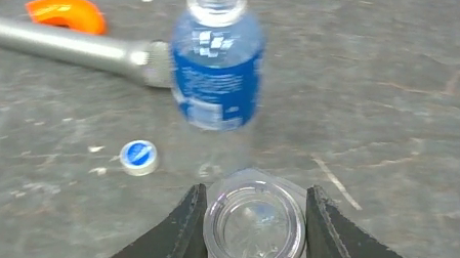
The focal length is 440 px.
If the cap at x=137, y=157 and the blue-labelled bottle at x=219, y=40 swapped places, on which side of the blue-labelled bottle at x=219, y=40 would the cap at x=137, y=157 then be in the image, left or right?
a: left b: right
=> b: right
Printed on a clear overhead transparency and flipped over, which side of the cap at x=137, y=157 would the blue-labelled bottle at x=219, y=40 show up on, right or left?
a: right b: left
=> b: left
